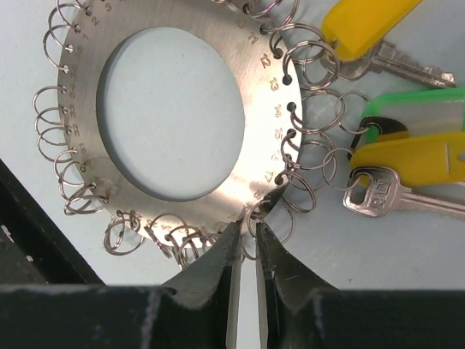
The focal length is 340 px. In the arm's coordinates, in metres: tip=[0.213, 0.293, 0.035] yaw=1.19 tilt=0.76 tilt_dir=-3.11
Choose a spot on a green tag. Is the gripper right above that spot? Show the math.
Green tag: pixel (435, 112)
Going straight down, the gripper lands at: (261, 218)
Offset right in the image ≈ 0.073 m
Offset up in the image ≈ 0.050 m
Image right, in the arm's axes = (cos(yaw), sin(yaw)) = (cos(1.19), sin(1.19)) = (0.372, 0.928)
Image up, in the arm's axes = (-sin(yaw), cos(yaw)) = (-0.928, 0.372)
Move = offset right · image right + offset up · image up = 0.073 · (0.372, 0.928) + 0.050 · (-0.928, 0.372) = (-0.019, 0.086) m
Goal = tip + move = (0.213, 0.293) + (-0.019, 0.086) = (0.194, 0.379) m
Distance to move = √((-0.019)² + 0.086²) = 0.088 m
Lined up (within 0.02 m)? 0.088 ≥ 0.02, so no
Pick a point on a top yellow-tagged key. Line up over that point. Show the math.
Top yellow-tagged key: pixel (371, 22)
Going straight down, the gripper lands at: (261, 218)
Offset right in the image ≈ 0.047 m
Offset up in the image ≈ 0.084 m
Image right, in the arm's axes = (cos(yaw), sin(yaw)) = (cos(1.19), sin(1.19)) = (0.372, 0.928)
Image up, in the arm's axes = (-sin(yaw), cos(yaw)) = (-0.928, 0.372)
Move = offset right · image right + offset up · image up = 0.047 · (0.372, 0.928) + 0.084 · (-0.928, 0.372) = (-0.060, 0.075) m
Goal = tip + move = (0.213, 0.293) + (-0.060, 0.075) = (0.153, 0.368) m
Distance to move = √((-0.060)² + 0.075²) = 0.096 m
Lined up already (within 0.02 m)? 0.096 ≥ 0.02, so no
